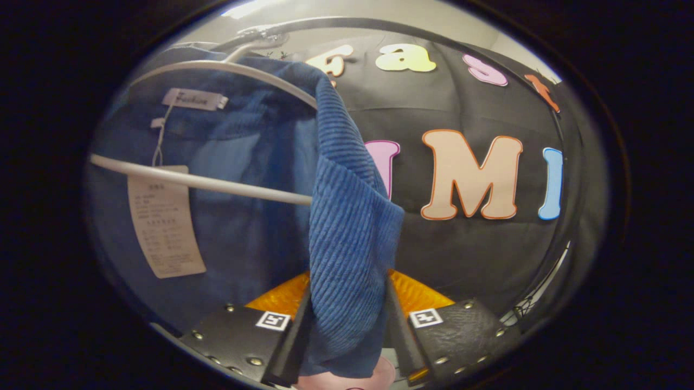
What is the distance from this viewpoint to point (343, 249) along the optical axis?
0.09 metres

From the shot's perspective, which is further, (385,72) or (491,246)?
(385,72)

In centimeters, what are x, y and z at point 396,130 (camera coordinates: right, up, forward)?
(14.9, 24.3, 48.5)

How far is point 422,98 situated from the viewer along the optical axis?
43.6 centimetres

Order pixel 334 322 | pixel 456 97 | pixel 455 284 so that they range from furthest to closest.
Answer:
1. pixel 455 284
2. pixel 456 97
3. pixel 334 322

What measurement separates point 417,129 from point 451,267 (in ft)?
1.72

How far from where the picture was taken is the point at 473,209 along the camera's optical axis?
0.43 m

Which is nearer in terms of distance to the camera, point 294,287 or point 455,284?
point 294,287

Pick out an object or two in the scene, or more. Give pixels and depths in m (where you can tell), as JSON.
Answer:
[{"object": "paper tag", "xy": [162, 222]}, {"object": "jacket", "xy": [347, 238], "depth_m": 0.093}]

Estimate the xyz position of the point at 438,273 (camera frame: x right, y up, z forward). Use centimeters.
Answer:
(31.5, -29.6, 49.4)

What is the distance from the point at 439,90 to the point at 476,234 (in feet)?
1.81

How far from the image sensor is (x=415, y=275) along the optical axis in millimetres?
528

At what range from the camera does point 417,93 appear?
44.1 cm

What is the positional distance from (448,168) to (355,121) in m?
0.35

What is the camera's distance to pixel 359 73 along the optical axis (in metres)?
0.51

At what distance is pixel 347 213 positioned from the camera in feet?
0.31

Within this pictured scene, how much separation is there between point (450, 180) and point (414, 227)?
20.3 centimetres

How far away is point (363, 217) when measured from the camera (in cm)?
9.8
